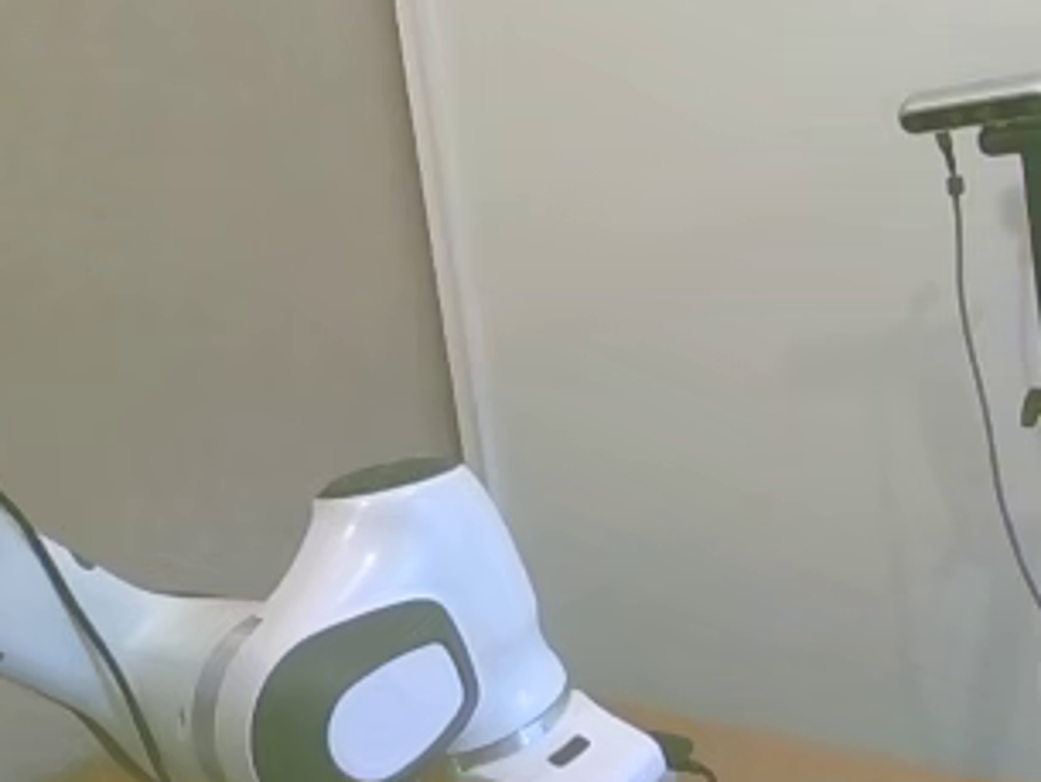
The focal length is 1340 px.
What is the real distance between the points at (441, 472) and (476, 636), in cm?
7.6
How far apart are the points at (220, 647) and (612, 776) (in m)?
0.183
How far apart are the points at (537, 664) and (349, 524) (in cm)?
11.5
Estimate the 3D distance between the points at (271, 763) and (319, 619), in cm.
6.2
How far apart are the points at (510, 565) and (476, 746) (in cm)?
8.5
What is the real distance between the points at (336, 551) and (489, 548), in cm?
7.2
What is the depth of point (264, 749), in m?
0.539
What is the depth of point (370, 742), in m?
0.554
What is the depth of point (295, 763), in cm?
54.0
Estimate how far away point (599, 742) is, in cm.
62.6
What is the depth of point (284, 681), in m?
0.542
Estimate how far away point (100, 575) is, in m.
0.611
